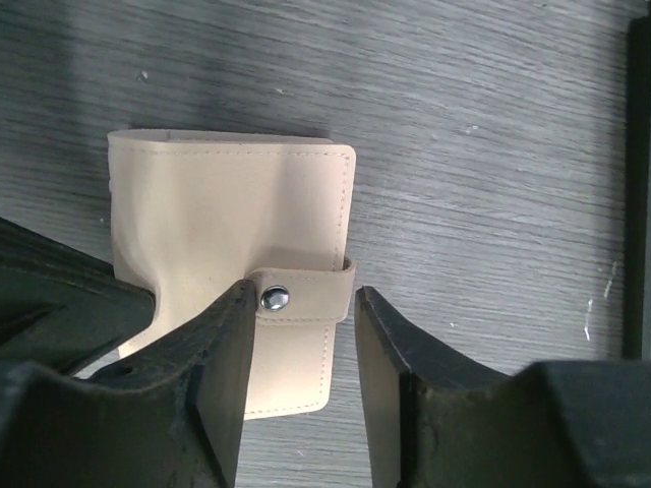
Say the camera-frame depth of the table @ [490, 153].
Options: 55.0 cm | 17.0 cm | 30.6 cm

17.0 cm

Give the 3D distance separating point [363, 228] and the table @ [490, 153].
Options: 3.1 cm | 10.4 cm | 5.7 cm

5.7 cm

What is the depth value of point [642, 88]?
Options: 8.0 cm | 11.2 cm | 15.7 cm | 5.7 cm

15.7 cm

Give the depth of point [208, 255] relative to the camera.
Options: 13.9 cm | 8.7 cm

13.9 cm

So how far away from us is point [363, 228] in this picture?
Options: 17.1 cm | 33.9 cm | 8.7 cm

17.1 cm

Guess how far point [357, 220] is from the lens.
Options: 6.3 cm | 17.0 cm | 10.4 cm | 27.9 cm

17.0 cm

